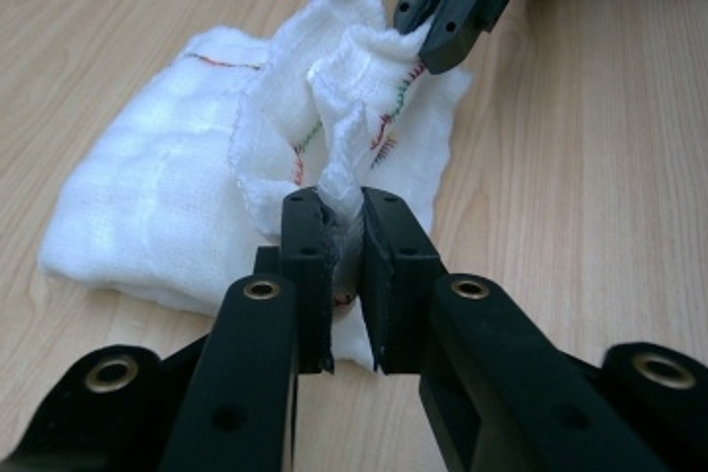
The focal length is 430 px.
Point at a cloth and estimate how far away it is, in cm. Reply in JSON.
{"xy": [315, 107], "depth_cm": 12.3}
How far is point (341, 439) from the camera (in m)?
0.132
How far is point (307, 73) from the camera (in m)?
0.121
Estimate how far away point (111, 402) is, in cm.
5.6
